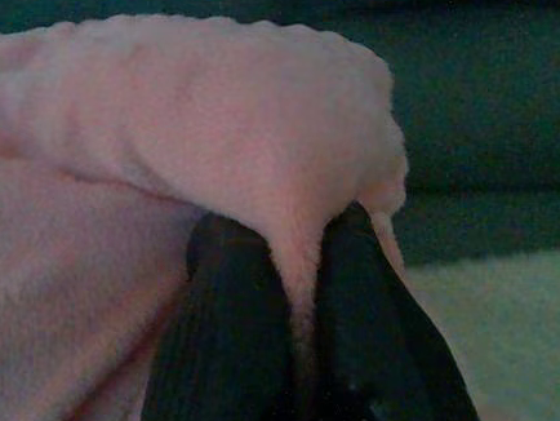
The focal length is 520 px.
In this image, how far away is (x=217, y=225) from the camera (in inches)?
2.97

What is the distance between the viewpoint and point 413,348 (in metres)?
0.063

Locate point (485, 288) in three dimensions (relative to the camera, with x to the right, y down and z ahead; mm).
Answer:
(175, 66, 461)

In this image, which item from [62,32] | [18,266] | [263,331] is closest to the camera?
[263,331]

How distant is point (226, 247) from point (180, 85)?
0.036 m

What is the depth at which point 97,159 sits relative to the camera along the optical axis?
9.8cm

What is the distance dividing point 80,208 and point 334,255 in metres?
0.051

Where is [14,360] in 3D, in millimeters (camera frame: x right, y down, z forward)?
(-39, 22, 74)

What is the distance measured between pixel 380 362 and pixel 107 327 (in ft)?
0.145

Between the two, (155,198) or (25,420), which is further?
(155,198)

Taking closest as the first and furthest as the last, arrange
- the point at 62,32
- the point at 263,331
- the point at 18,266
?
the point at 263,331 < the point at 18,266 < the point at 62,32

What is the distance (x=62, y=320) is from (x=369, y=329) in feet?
0.157

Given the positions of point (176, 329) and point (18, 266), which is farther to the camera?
point (18, 266)

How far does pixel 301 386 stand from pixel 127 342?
1.19 inches

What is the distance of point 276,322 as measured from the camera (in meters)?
0.063

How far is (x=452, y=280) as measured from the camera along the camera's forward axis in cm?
47.4

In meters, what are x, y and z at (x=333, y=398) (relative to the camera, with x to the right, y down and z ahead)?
(0.006, 0.022, 0.063)

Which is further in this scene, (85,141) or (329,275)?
(85,141)

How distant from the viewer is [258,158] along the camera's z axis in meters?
0.075

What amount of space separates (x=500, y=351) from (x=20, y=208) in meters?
0.394

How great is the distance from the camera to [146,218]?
0.093m

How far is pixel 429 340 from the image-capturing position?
0.216 ft

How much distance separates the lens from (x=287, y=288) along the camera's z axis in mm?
68
